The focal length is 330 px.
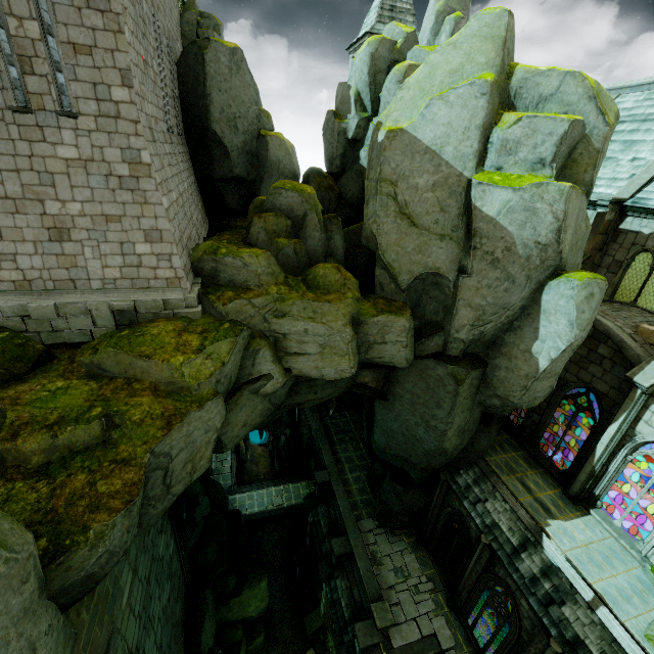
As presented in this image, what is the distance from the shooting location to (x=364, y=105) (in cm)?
1872

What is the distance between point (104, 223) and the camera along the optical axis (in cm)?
930

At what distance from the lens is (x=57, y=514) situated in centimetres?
547

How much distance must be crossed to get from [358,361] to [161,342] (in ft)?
20.7

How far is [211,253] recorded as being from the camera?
11.6 meters

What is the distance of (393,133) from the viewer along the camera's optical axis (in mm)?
11594

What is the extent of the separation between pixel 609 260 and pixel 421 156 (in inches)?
450

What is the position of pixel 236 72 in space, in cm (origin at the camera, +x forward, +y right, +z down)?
(1641, -454, -1279)

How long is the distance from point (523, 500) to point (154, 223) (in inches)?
693

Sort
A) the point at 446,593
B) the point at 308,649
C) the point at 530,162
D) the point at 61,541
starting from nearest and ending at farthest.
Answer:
the point at 61,541, the point at 530,162, the point at 446,593, the point at 308,649

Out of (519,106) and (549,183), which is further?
(519,106)

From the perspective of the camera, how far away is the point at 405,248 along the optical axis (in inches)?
472

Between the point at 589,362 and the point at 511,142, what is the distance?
31.0 ft

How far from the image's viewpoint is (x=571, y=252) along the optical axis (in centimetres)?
1095

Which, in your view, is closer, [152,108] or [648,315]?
[152,108]

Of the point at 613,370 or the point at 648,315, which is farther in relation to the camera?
the point at 648,315

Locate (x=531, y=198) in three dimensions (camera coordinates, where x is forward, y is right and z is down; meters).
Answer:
(9.59, 6.01, -3.76)

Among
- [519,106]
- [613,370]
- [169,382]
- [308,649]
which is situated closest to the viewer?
[169,382]

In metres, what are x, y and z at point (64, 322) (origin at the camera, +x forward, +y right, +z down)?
(9.53, -7.64, -0.13)

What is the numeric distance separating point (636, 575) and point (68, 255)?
21.4 meters

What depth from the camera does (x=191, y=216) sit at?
569 inches

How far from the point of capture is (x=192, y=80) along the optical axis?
634 inches

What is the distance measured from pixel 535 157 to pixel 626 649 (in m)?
15.4
